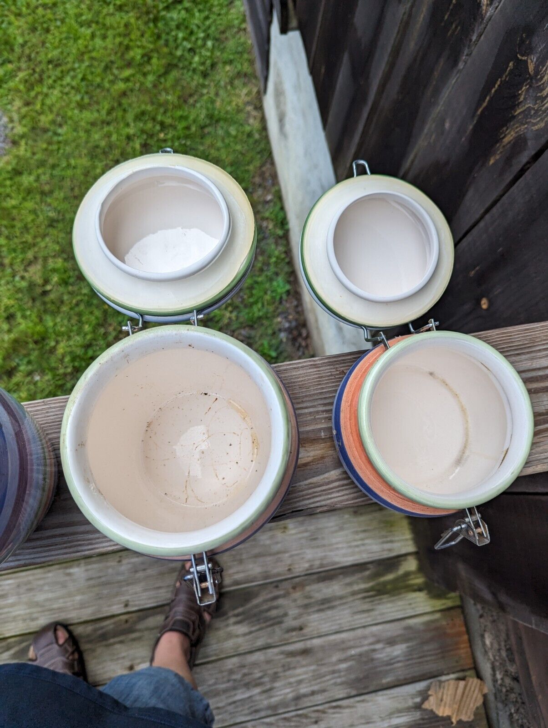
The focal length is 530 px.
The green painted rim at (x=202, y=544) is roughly 12 centimeters across.
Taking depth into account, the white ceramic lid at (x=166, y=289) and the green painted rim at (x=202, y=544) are 17 centimeters apart.
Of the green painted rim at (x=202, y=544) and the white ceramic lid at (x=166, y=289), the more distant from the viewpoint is the white ceramic lid.
